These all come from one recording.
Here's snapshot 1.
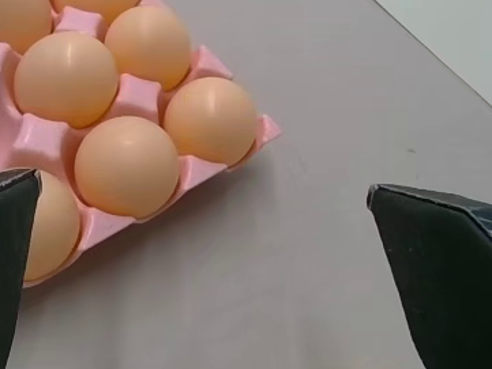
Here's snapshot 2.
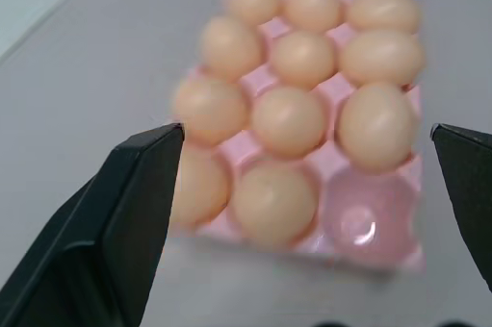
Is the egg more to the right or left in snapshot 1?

left

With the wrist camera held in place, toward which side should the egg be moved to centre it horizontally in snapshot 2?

left

